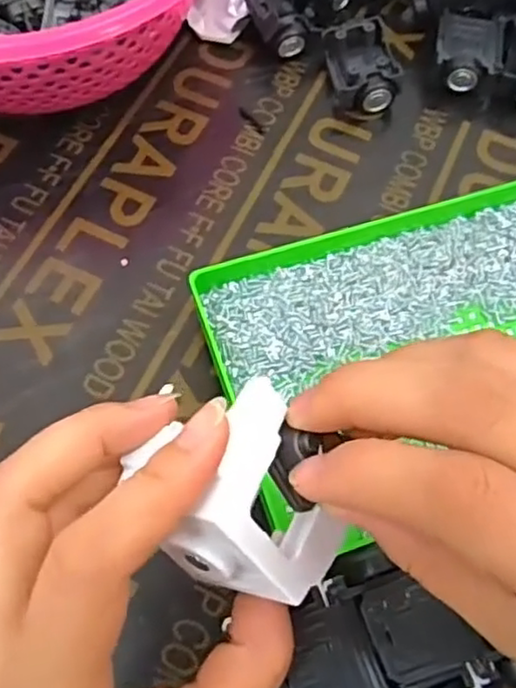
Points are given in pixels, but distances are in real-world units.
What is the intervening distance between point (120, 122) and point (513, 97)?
0.252m

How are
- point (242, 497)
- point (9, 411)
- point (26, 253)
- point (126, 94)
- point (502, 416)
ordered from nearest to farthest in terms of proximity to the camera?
point (502, 416) → point (242, 497) → point (9, 411) → point (26, 253) → point (126, 94)

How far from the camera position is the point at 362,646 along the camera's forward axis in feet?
0.859

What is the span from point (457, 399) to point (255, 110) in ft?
1.068

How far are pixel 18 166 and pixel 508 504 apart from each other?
35.8 centimetres

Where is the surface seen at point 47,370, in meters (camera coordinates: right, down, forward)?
(-0.111, 0.014, 0.347)

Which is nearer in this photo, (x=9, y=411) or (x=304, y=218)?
(x=9, y=411)

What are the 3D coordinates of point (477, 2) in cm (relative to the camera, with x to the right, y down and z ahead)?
(14.6, -22.9, 44.6)

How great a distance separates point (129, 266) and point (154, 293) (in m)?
0.022

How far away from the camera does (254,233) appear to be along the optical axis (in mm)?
386

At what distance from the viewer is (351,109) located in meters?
0.422

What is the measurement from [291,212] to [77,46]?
0.484 feet

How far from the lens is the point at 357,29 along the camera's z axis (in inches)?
16.59

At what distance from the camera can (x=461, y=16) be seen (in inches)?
17.28

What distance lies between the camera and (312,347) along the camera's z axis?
338 millimetres

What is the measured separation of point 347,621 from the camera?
265mm

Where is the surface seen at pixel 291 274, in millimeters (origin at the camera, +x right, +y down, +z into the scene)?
(17, -37, 348)

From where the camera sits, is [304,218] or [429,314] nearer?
[429,314]

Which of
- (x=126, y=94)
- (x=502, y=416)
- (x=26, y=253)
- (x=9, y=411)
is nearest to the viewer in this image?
(x=502, y=416)

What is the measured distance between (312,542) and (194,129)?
1.003 ft

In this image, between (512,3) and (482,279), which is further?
(512,3)

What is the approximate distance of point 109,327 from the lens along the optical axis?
0.358 metres

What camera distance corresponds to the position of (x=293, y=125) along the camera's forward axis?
0.421 m
